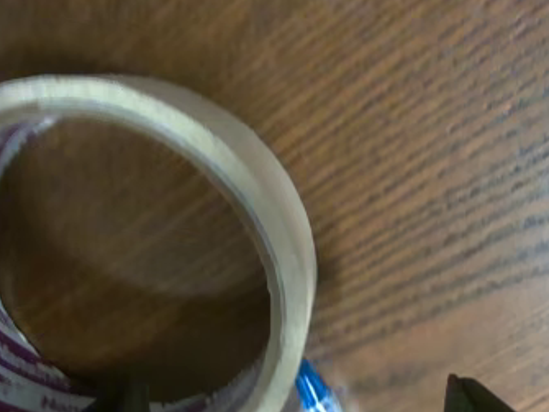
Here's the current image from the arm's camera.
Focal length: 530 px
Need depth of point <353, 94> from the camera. 4.5 in.
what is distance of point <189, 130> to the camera 3.8 in.
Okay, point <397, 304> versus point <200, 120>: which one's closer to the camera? Point <200, 120>.
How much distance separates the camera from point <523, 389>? 5.0 in.
